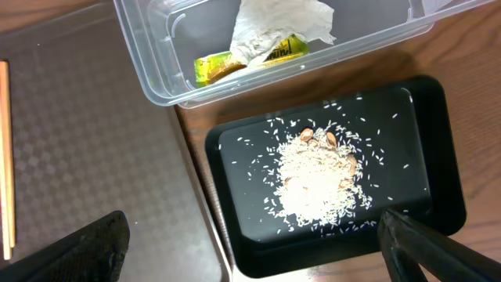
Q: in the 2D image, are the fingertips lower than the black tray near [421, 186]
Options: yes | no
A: yes
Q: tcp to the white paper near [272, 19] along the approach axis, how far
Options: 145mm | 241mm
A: 241mm
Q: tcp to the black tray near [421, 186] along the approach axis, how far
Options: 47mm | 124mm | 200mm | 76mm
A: 200mm
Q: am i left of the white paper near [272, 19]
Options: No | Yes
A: Yes
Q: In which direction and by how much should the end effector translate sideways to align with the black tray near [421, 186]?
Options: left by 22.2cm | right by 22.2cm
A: right by 22.2cm
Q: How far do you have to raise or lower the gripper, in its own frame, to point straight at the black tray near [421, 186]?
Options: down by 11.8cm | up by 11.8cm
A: down by 11.8cm
